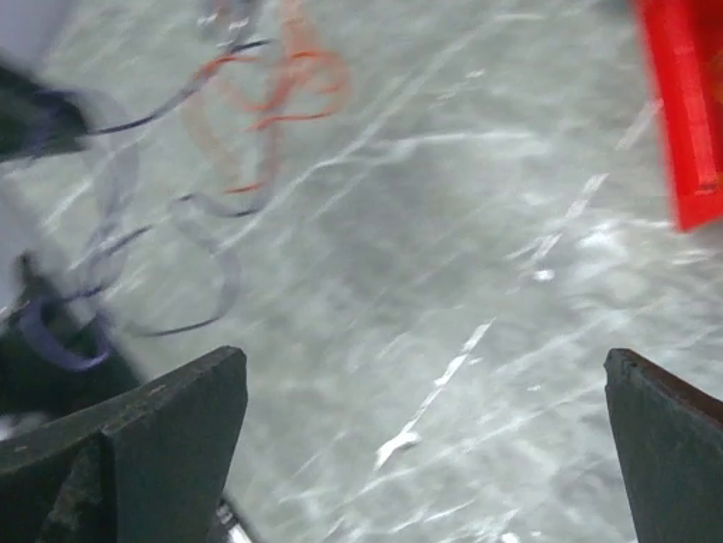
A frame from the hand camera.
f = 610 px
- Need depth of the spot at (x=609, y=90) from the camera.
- ~12.3 inches
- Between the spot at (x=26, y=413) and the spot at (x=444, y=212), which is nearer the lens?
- the spot at (x=444, y=212)
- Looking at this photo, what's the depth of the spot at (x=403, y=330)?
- ~14.5 inches
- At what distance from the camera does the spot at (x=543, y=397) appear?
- ~12.4 inches
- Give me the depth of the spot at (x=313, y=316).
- ~16.0 inches
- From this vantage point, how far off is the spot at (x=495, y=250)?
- ~13.3 inches
